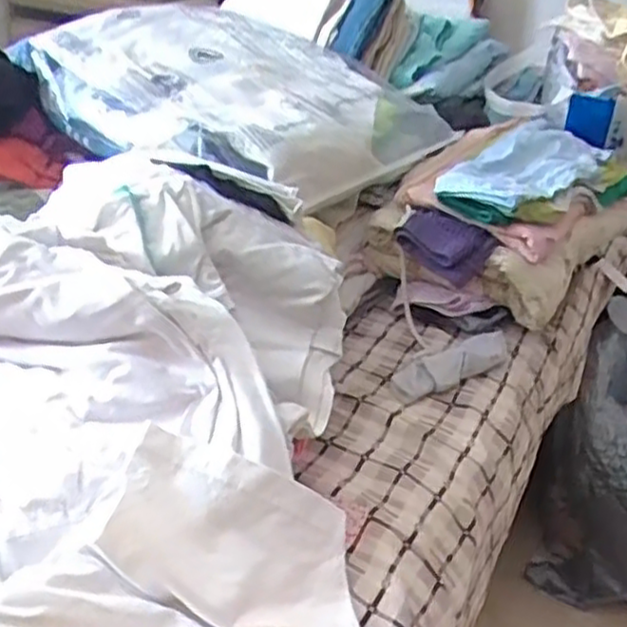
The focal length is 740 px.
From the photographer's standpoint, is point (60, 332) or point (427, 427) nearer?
point (60, 332)

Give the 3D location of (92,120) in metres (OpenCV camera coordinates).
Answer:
(-0.290, -0.254, 0.973)

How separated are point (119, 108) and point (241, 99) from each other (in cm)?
15.8

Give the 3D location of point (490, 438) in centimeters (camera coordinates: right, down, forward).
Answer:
(18.6, 13.1, 77.0)

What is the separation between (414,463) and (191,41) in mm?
704

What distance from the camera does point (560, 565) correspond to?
51.07 inches

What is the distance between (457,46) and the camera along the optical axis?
1.160 m

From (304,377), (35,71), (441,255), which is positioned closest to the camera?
(304,377)

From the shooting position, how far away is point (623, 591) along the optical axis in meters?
1.215

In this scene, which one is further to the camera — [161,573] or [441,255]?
[441,255]

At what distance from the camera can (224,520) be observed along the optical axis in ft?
1.763

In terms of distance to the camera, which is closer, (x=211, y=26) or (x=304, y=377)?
(x=304, y=377)

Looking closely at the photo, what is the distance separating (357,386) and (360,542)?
0.230 metres

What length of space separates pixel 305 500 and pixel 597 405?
790 mm

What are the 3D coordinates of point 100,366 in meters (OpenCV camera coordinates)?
(-0.170, 0.042, 0.590)

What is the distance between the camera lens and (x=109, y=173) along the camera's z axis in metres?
0.747

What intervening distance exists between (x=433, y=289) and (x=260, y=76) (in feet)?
1.230

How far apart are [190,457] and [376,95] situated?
63.5cm

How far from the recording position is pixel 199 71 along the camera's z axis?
101.2cm

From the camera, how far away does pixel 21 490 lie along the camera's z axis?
1.735 ft

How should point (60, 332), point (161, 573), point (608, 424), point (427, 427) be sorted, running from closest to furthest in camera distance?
1. point (161, 573)
2. point (60, 332)
3. point (427, 427)
4. point (608, 424)

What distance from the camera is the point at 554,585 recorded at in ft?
4.240

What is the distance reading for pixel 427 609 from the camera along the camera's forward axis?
1.933 ft
